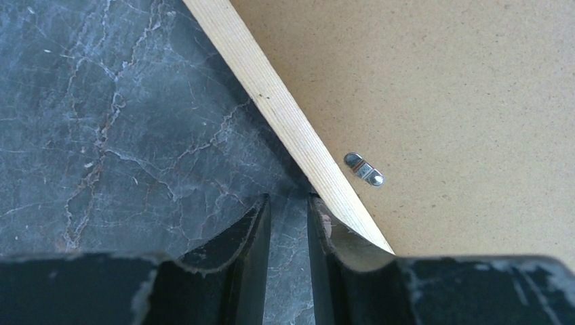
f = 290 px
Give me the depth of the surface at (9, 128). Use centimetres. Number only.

13

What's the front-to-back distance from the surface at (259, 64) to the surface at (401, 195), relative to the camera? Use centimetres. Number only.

3

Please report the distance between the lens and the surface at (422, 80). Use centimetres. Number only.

14

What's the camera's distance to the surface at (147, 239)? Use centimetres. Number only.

15

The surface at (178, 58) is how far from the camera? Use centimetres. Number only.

13

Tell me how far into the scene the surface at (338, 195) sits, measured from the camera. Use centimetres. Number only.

15

